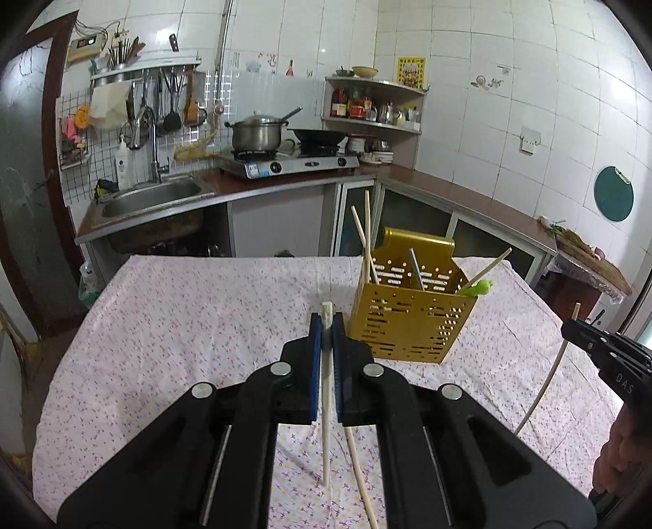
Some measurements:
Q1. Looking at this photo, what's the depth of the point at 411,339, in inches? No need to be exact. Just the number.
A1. 13

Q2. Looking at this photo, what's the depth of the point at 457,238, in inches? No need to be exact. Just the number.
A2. 47

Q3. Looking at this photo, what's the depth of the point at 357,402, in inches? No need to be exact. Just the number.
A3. 3

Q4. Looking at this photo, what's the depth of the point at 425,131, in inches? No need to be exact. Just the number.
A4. 64

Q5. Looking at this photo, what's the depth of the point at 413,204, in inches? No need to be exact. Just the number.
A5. 53

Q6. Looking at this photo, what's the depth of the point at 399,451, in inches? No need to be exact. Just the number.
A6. 2

